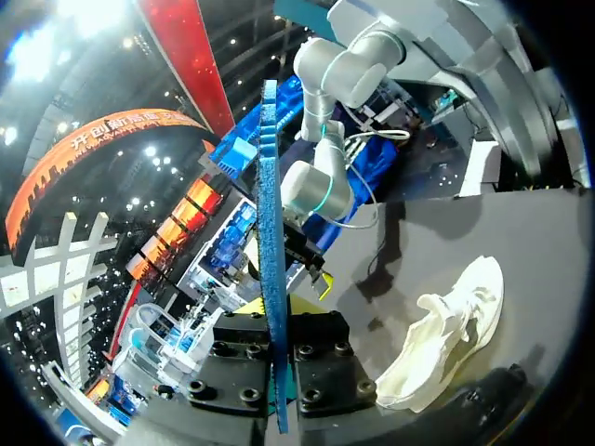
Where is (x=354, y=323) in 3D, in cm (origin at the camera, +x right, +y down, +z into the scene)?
(17.4, 27.9, 47.2)

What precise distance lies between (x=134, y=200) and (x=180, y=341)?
394.7cm

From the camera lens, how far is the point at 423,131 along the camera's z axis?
8.589 feet

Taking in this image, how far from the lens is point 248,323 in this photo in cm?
7.8

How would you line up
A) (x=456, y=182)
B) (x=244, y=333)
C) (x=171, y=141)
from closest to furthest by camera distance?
(x=244, y=333) < (x=456, y=182) < (x=171, y=141)

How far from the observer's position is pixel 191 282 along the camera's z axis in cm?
527.7

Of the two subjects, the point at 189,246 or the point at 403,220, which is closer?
the point at 403,220

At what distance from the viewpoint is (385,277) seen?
19.79 inches

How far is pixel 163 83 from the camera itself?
278.8 centimetres

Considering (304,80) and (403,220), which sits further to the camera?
(403,220)

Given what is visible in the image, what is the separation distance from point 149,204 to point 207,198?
1900 mm

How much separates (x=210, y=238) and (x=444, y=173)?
5.694m

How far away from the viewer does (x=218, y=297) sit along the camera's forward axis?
16.641 feet

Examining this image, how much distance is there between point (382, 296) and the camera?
0.458 meters

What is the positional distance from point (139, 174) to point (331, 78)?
17.380ft

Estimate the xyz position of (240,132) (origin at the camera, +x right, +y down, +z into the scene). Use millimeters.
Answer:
(-733, -1294, 2554)

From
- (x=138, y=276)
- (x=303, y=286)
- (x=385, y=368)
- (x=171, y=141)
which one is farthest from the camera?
(x=138, y=276)

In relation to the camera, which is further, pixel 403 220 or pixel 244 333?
pixel 403 220

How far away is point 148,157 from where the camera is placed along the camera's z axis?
12.066 feet

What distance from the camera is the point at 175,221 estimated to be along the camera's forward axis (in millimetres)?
5279

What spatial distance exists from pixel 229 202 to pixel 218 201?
1.123ft

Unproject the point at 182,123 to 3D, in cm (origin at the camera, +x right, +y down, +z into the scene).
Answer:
(-263.1, -240.7, 379.7)
